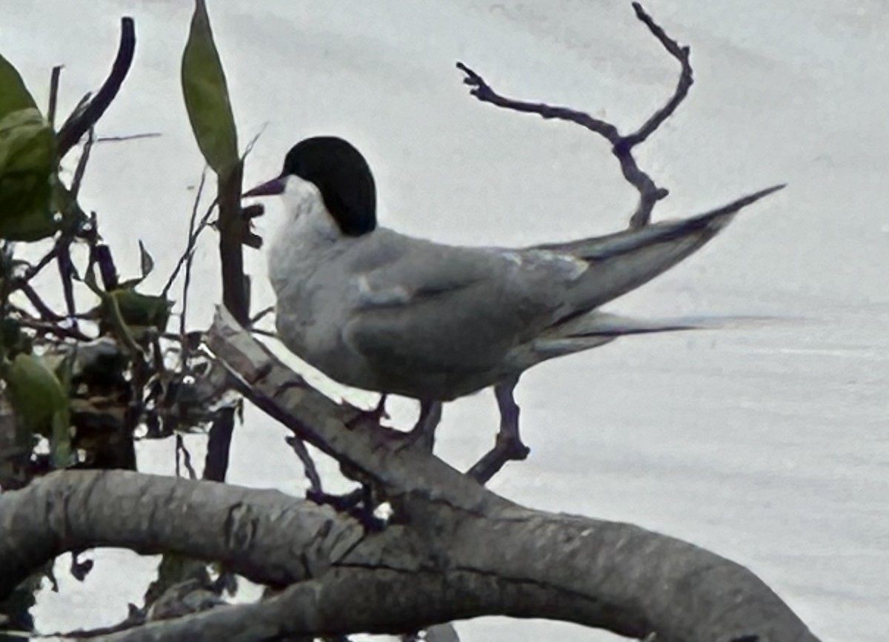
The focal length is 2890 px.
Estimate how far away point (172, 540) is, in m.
1.47
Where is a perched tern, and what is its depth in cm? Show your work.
Pixel: (444, 288)
Edge pixels: (271, 275), (684, 324)
Size in the image = √((684 - 271)² + (324 - 275)²) = 416 px
Physical size ≈ 23.5 cm
Distance from the camera = focal length × physical size / size in the image = 2890 × 23.5 / 416 = 163.3 cm
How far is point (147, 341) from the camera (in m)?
1.55
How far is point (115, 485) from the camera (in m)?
1.48
